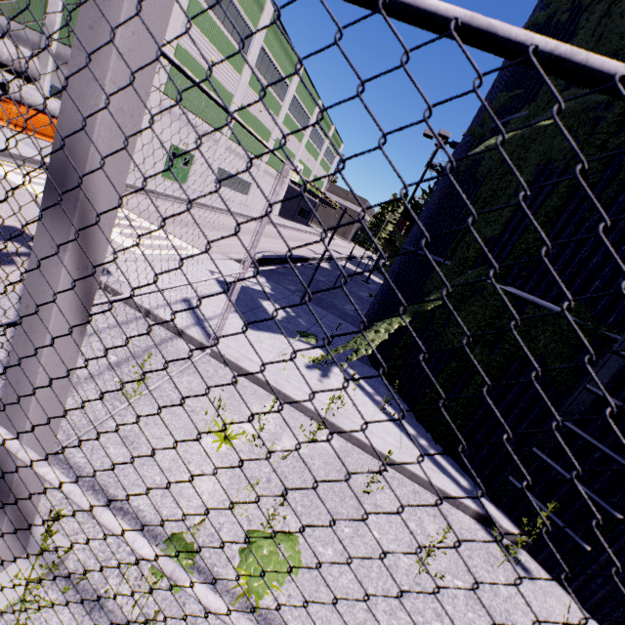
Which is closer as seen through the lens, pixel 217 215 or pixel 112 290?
pixel 112 290

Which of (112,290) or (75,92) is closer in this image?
(75,92)

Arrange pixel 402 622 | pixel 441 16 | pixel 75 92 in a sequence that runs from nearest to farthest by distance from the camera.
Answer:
pixel 441 16 < pixel 75 92 < pixel 402 622

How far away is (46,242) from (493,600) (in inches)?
191

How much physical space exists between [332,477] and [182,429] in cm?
186

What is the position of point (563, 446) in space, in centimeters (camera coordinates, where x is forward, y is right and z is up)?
(61, 49, -26)

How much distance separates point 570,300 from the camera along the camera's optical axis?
56 cm

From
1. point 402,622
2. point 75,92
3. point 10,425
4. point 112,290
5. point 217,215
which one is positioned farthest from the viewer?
point 217,215

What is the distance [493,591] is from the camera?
336 cm

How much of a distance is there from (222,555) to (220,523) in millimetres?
250

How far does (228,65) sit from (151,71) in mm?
29054

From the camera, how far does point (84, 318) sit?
1441 mm

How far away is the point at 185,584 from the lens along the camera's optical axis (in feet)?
3.21

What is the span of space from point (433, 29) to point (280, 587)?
3339 millimetres

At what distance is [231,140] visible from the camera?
27641 mm

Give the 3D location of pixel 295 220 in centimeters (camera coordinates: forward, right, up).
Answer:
(5228, -286, 1544)

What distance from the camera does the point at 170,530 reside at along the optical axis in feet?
8.18

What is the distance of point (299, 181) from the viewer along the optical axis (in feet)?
150

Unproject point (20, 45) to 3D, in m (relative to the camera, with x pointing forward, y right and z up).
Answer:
(21.03, -19.62, 17.98)

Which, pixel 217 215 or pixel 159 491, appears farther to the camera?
pixel 217 215

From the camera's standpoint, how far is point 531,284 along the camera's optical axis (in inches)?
190

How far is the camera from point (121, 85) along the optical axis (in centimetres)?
108

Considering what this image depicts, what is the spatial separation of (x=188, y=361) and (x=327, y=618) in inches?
131
